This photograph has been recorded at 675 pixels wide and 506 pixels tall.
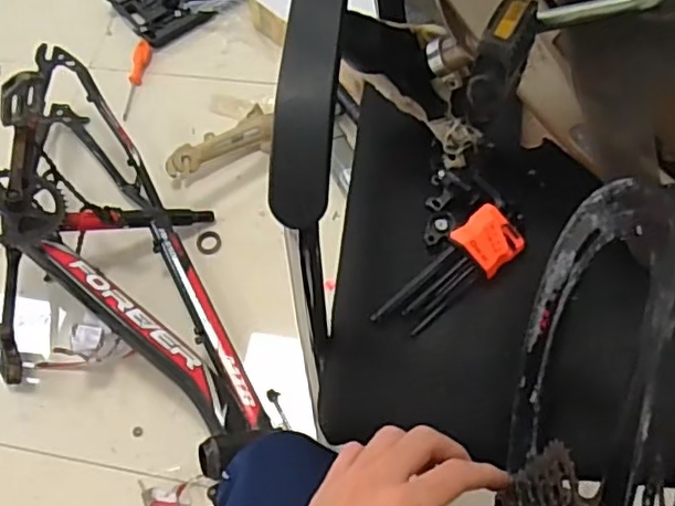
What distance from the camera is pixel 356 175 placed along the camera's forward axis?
72.1 centimetres

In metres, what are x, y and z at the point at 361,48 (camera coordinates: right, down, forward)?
(0.022, -0.185, 0.607)

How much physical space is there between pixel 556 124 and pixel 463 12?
122mm

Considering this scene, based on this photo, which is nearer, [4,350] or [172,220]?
[4,350]

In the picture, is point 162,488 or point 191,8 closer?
point 162,488

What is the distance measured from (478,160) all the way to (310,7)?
9.81 inches

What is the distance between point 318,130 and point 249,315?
29.00 inches

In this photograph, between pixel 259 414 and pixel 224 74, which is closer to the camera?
pixel 259 414

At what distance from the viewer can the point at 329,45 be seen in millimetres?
503

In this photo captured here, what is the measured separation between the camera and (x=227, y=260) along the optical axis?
1195 millimetres

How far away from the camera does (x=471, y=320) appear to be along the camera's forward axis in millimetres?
638

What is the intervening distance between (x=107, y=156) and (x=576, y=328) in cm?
98.4

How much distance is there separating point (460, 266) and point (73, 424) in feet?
2.338

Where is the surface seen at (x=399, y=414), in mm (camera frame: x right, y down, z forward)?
(57, 150, 624)

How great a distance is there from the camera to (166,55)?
1429 mm

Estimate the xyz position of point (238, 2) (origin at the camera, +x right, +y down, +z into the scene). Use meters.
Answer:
(-0.217, -0.544, 1.450)

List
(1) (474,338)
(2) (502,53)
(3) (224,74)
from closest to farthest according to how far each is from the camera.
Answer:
(2) (502,53), (1) (474,338), (3) (224,74)

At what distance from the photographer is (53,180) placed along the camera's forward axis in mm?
1100

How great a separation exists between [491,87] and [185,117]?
3.281ft

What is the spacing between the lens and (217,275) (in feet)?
3.870

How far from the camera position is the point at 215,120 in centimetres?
133.3

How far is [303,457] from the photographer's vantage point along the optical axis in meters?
0.537

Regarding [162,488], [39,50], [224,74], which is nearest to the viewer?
[162,488]
